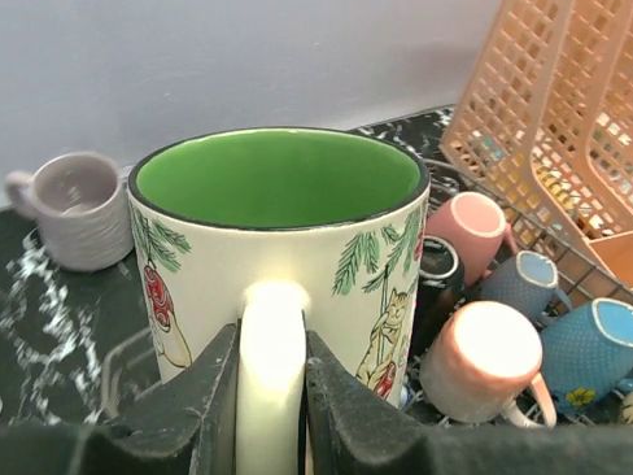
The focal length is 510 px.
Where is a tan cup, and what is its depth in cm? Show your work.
Pixel: (483, 360)
Edges: (422, 364), (540, 364)
Apparent span = 540 − 422 = 118 px
Physical span ≈ 10.2 cm
Depth = focal length × physical span / apparent span = 510 × 10.2 / 118 = 44.1 cm
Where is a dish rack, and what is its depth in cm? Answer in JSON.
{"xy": [577, 121], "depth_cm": 60.2}
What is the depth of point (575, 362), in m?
0.451
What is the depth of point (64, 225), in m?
0.496
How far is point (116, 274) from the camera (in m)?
0.553
